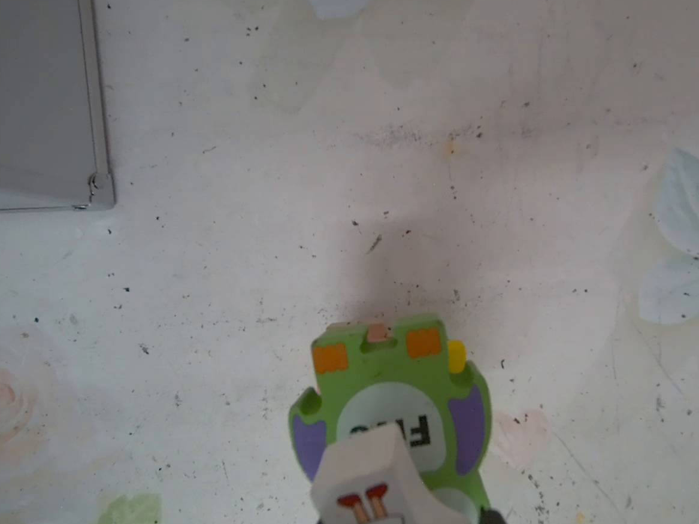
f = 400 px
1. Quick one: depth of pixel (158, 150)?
Roughly 0.228 meters.
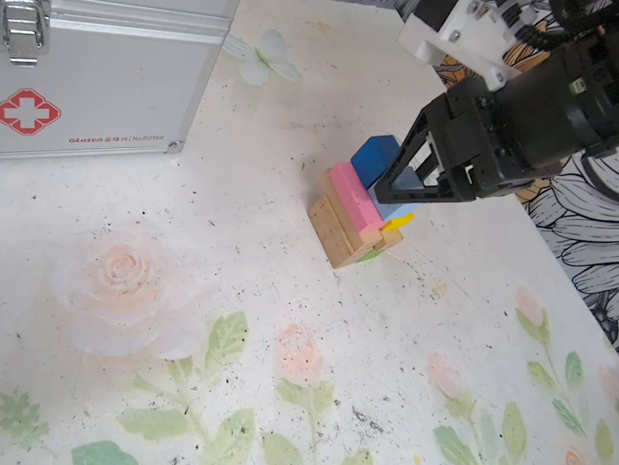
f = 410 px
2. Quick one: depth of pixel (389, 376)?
Roughly 0.370 meters.
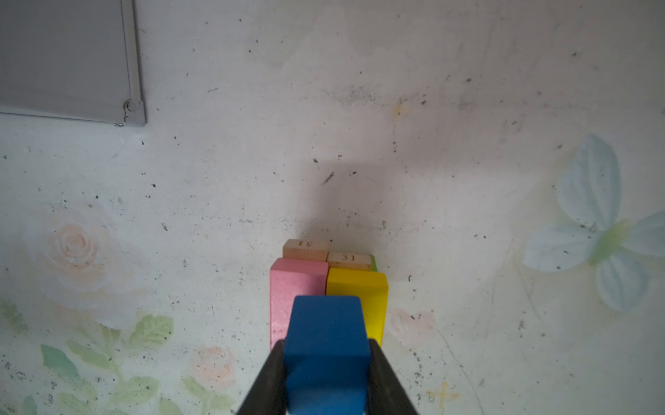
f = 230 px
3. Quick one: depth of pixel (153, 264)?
Roughly 0.192 meters.
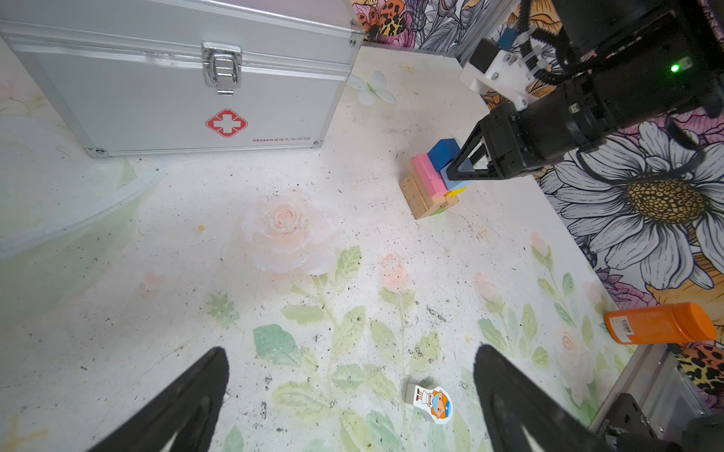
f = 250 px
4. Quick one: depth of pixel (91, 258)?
Roughly 0.224 meters.
